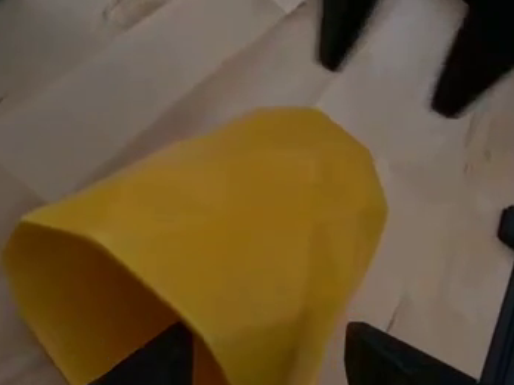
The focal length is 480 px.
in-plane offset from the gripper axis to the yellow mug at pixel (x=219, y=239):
1.3 centimetres left, 2.3 centimetres up
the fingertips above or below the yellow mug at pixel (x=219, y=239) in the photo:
below
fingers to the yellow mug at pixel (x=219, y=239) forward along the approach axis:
0.8 centimetres
